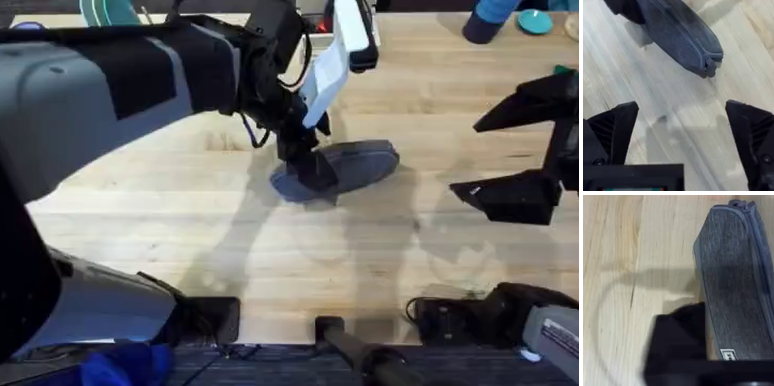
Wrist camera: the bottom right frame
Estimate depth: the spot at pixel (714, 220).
It's about 8.8 in away.
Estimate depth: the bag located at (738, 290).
It's about 7.5 in away.
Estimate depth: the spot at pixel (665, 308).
It's about 10.5 in away.
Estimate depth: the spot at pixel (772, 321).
It's about 6.6 in away.
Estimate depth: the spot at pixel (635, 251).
It's about 10.8 in away.
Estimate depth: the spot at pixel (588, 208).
It's about 11.2 in away.
